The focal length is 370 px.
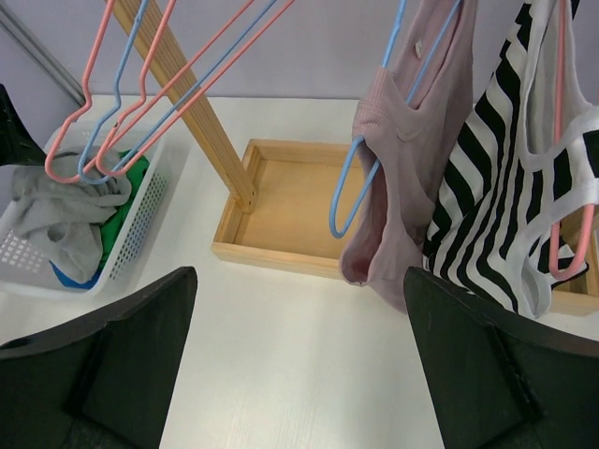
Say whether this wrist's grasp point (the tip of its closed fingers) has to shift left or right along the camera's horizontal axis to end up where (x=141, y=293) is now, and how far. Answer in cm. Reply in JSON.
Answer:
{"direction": "left", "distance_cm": 4.9}

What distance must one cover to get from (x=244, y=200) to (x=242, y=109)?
278 mm

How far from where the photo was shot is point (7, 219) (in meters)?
0.658

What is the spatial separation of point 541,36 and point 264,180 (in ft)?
1.606

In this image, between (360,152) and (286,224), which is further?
(286,224)

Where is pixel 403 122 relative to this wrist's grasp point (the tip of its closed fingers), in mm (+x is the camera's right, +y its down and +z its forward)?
(73, -95, 110)

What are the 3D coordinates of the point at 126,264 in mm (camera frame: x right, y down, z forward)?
(-308, 62, 637)

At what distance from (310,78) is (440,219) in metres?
0.453

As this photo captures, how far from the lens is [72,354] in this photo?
7.1cm

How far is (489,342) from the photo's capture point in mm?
83

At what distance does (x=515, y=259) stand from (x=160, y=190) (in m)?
0.626

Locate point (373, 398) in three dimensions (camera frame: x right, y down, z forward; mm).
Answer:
(100, 241, 518)

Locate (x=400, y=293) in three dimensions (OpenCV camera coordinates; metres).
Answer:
(0.122, 0.081, 0.460)

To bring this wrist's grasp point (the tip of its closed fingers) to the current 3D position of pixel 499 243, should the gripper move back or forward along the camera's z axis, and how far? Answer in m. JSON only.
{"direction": "forward", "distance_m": 0.147}

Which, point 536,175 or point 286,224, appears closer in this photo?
point 536,175

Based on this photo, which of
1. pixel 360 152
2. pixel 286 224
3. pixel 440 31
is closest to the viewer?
pixel 360 152

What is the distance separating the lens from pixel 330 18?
0.624m

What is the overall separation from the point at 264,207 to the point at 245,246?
110mm

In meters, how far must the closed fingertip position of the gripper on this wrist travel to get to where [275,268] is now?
0.483

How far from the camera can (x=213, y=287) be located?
63.7 centimetres

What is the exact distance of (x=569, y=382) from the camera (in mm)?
58

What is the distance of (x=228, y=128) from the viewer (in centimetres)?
80.4

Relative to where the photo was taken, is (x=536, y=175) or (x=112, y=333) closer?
(x=112, y=333)

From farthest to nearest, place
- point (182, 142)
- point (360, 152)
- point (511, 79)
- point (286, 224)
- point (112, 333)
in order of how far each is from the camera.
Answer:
point (182, 142)
point (286, 224)
point (511, 79)
point (360, 152)
point (112, 333)

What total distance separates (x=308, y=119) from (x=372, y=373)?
51.4 centimetres

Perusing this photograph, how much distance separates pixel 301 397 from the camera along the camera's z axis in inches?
21.03

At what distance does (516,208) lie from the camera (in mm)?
286
